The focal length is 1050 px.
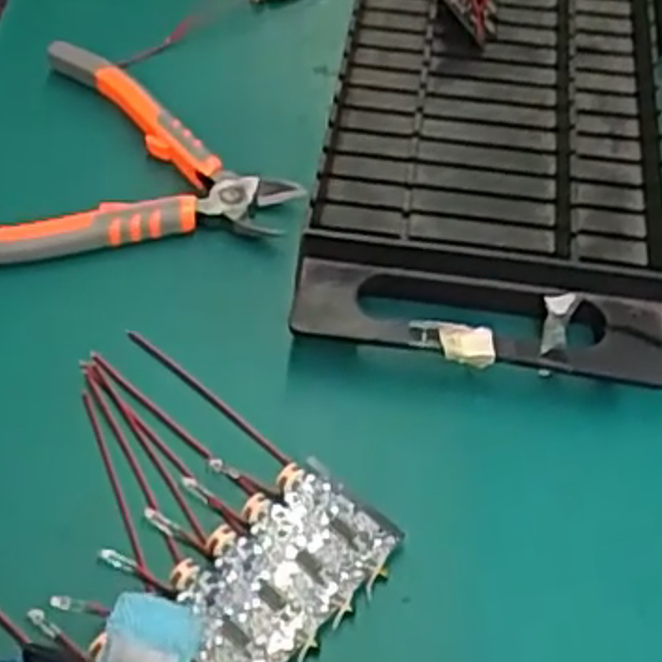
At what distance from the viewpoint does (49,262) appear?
413 mm

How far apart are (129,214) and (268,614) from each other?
17.3cm

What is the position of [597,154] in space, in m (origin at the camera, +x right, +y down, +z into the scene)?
(0.114, -0.076, 0.453)

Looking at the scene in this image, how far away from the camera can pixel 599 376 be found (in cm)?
37.1

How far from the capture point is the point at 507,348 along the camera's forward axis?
1.213 feet

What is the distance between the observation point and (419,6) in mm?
500

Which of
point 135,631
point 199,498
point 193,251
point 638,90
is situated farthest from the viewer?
point 638,90

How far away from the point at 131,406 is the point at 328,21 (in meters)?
0.245

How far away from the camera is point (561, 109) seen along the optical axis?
1.513 feet

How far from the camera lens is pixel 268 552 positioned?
32.8 cm

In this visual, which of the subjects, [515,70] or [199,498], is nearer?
[199,498]

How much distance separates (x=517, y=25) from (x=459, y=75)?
0.047 metres

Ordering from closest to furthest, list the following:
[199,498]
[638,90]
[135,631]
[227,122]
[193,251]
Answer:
[135,631]
[199,498]
[193,251]
[638,90]
[227,122]

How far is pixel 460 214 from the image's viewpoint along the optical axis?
16.99 inches

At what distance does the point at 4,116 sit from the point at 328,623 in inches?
9.53

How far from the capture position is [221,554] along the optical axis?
327mm

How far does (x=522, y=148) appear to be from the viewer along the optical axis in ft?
1.479

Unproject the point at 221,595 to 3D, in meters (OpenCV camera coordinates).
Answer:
(-0.033, 0.080, 0.319)

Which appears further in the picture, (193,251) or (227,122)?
(227,122)

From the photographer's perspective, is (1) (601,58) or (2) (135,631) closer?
(2) (135,631)

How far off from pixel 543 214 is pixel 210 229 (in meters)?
0.135

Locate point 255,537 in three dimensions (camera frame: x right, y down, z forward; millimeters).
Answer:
(-24, 65, 331)

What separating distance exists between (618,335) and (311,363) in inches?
4.31
